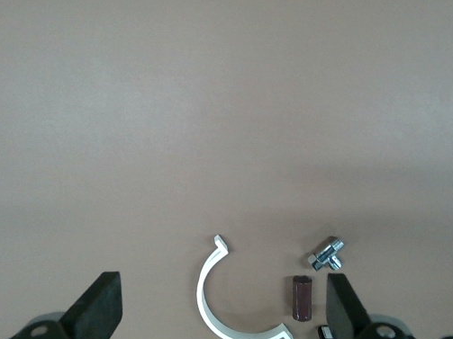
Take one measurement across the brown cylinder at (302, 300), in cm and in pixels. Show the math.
Actual span ≈ 6.6 cm
Opposite edges: (302, 276), (302, 321)
Span in pixels = 321 - 276 = 45 px
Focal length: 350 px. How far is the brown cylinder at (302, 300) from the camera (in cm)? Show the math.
Depth = focal length × actual span / span in pixels = 350 × 6.6 / 45 = 51.3 cm
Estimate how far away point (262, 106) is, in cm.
52.0
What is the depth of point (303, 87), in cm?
52.0
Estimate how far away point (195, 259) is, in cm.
53.5
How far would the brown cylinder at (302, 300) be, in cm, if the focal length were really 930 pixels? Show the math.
Depth = focal length × actual span / span in pixels = 930 × 6.6 / 45 = 136.4 cm
